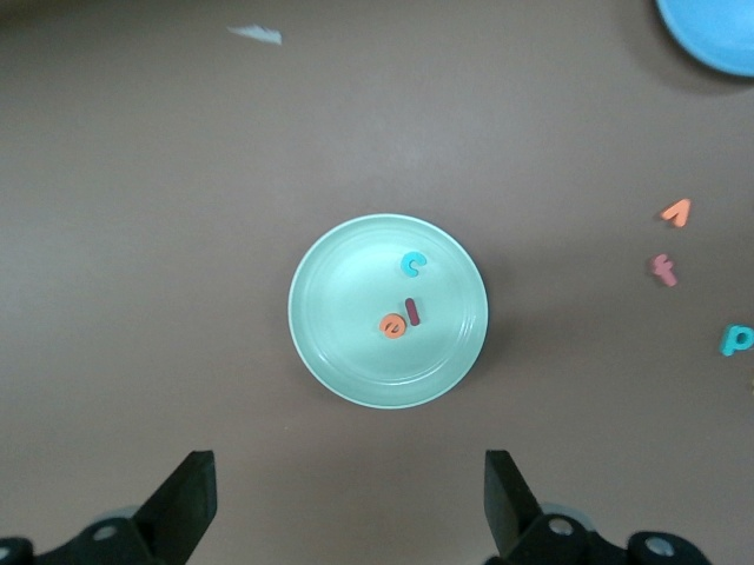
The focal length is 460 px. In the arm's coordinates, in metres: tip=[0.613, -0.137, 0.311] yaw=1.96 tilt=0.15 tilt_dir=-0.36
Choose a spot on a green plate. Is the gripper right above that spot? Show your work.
Green plate: pixel (343, 283)
Where the gripper would land: (401, 289)
Offset right in the picture ≈ -0.059 m
Offset up in the picture ≈ 0.006 m
Picture right, in the arm's axes = (cos(yaw), sin(yaw)) = (cos(1.96), sin(1.96)) = (-0.379, 0.925)
Picture up, in the arm's axes = (-sin(yaw), cos(yaw)) = (-0.925, -0.379)
Move = offset right × picture right + offset up × picture up = -0.059 × (-0.379, 0.925) + 0.006 × (-0.925, -0.379) = (0.017, -0.057) m
Target = tip + move = (0.613, -0.137) + (0.017, -0.057) = (0.630, -0.194) m
Distance to move = √(0.017² + (-0.057)²) = 0.059 m
Lined up (within 0.02 m)? 0.059 ≥ 0.02, so no
